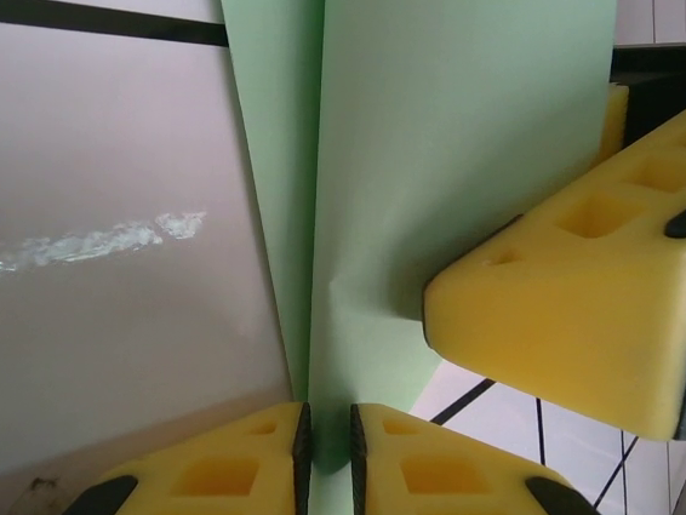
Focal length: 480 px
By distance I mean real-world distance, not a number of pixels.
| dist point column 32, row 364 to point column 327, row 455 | 6.2 cm |
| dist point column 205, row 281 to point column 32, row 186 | 3.1 cm |
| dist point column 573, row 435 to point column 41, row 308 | 21.9 cm |
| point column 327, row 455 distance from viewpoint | 10.3 cm |
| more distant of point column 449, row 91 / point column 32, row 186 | point column 449, row 91 |
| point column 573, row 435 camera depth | 21.5 cm |
